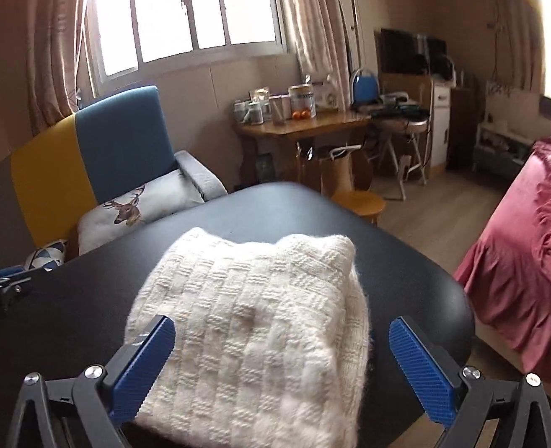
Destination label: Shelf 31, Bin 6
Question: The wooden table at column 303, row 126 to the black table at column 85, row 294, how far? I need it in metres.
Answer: ~0.997 m

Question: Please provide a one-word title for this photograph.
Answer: Folding

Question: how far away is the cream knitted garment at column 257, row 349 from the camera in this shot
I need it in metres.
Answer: ~0.169 m

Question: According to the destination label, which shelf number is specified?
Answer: Shelf 31

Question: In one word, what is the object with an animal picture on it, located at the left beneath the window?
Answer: Cushion

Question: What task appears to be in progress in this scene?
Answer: A two-armed robot appears to be handling or folding a cream textured cloth item on a table.

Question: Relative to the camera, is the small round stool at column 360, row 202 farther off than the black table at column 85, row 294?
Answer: yes

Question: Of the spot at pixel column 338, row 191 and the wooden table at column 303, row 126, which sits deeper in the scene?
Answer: the spot at pixel column 338, row 191

